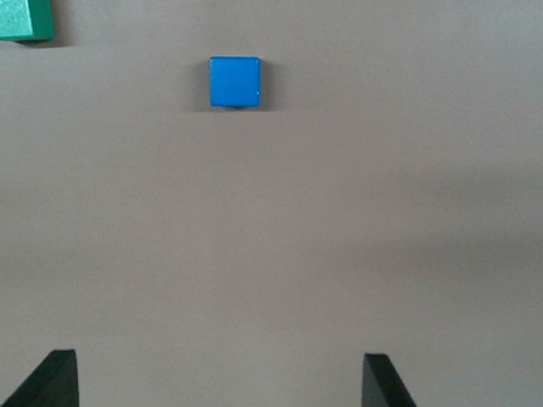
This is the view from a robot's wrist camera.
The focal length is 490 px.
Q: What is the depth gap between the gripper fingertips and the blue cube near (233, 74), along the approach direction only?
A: 13.8 inches
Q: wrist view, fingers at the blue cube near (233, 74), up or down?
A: Up
